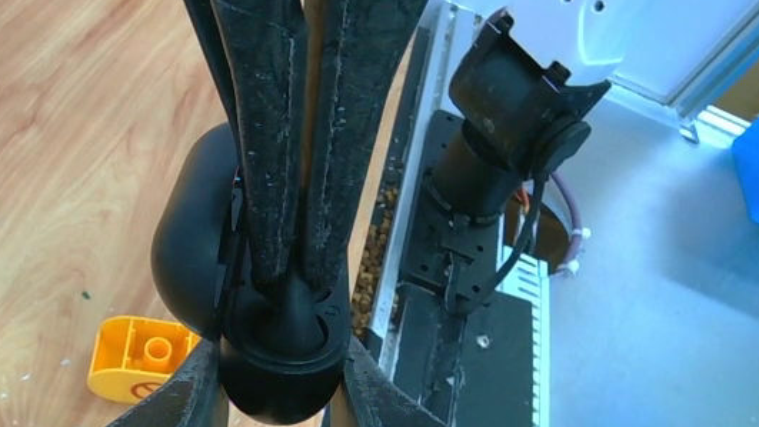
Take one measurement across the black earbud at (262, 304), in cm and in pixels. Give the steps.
True size ≈ 4.7 cm
Edge pixels: (173, 193), (333, 392)
Size in pixels = √((333 - 173)² + (392 - 193)²) = 255 px
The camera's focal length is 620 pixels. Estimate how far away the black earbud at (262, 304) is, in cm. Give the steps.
Distance from the camera = focal length · true size / size in pixels = 620 · 4.7 / 255 = 11.4 cm
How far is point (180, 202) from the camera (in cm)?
11.3
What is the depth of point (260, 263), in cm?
10.4
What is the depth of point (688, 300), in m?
0.508
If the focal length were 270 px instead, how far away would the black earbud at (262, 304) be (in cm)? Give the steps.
Distance from the camera = focal length · true size / size in pixels = 270 · 4.7 / 255 = 5.0 cm
